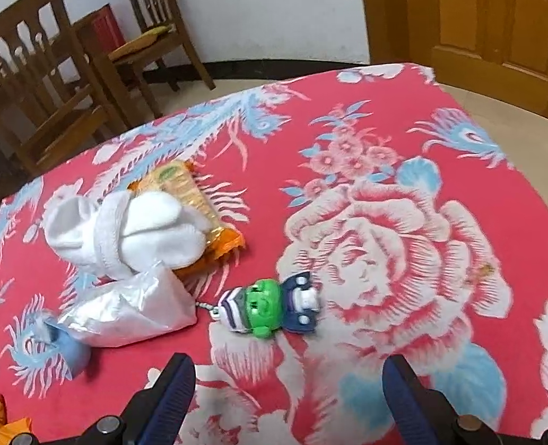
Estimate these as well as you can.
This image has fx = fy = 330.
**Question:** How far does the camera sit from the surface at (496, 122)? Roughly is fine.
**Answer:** ~104 centimeters

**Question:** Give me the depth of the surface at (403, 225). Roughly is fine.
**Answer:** ~16 centimeters

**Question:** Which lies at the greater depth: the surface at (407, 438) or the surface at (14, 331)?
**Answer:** The surface at (14, 331)

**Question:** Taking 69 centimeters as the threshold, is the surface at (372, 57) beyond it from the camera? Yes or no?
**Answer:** Yes

